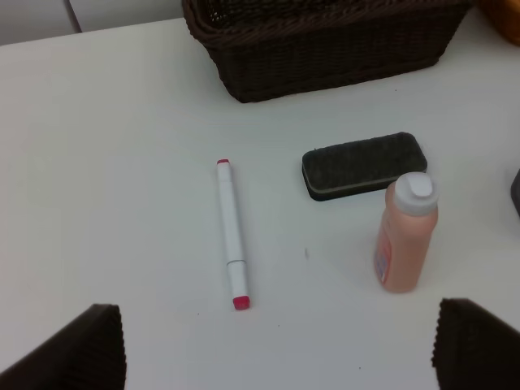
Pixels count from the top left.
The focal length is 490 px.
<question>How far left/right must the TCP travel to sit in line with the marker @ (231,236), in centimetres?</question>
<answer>2.9 left</answer>
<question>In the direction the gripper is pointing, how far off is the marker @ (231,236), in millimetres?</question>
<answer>268</answer>
